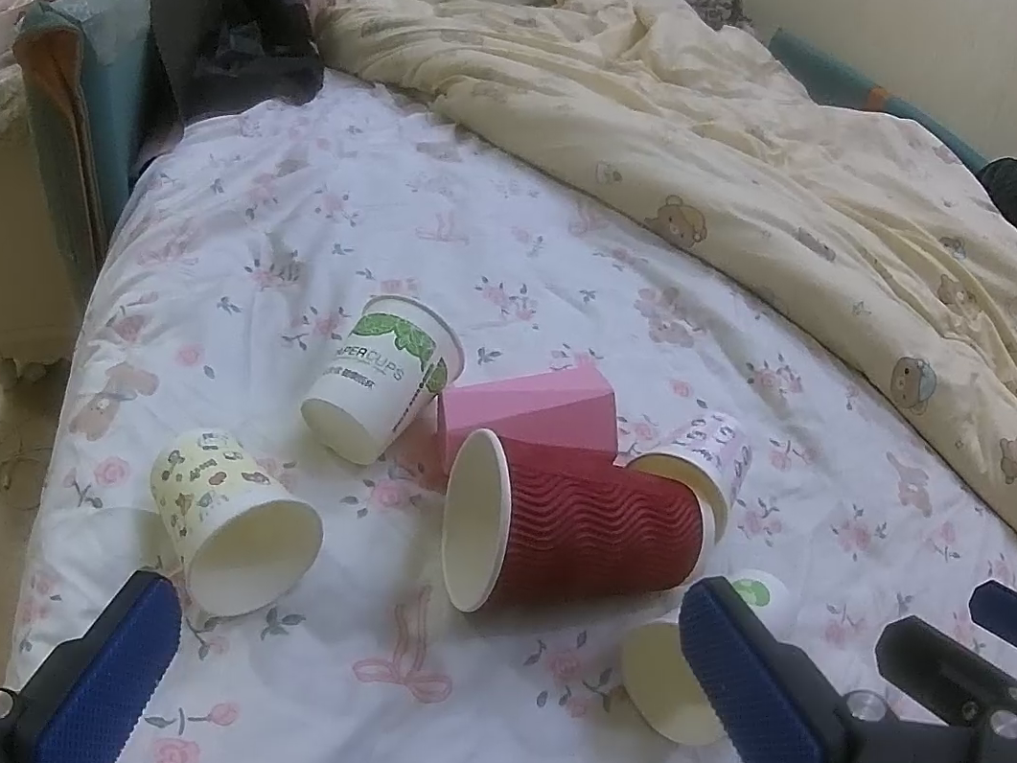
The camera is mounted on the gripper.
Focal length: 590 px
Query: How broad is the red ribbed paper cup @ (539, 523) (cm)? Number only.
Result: 7.1
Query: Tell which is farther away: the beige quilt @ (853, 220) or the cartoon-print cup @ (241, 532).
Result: beige quilt
